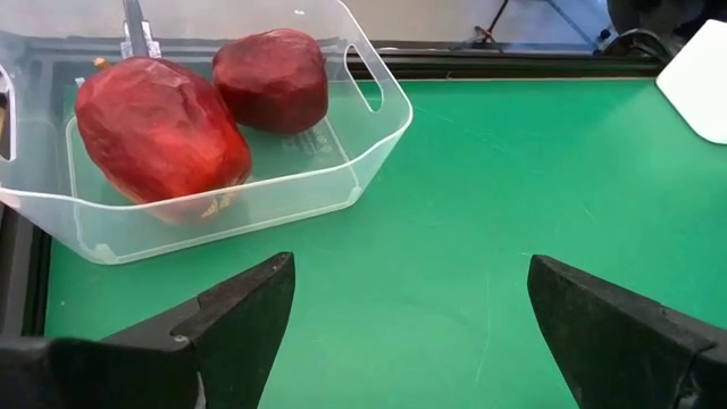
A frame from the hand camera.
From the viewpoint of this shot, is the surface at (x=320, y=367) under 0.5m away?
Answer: Yes.
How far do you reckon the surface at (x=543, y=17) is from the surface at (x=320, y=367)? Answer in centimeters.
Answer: 364.7cm.
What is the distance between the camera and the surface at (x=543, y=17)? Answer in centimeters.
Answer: 306.5cm.
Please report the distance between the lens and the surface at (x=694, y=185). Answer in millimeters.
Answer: 420mm.
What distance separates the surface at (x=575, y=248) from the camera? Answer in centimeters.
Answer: 31.6cm.
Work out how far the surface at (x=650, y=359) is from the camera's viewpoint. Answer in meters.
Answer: 0.061m.
